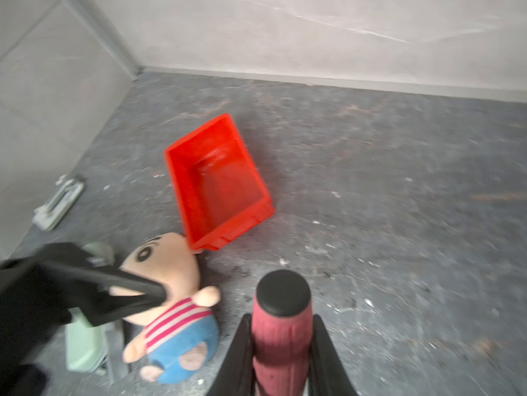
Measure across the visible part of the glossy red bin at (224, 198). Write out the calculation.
Physical size ~ 19.6 cm
Edges: (187, 135), (238, 236)
Apparent size = sqrt((238 - 187)**2 + (236 - 135)**2) = 113 px
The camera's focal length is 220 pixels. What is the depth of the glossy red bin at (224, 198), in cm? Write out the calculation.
Distance = focal length * physical size / apparent size = 220 * 19.6 / 113 = 38.2 cm
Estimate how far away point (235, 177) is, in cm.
40.7
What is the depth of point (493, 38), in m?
0.307
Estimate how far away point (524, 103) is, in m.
0.333
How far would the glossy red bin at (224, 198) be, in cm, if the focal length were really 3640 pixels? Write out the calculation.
Distance = focal length * physical size / apparent size = 3640 * 19.6 / 113 = 631.4 cm
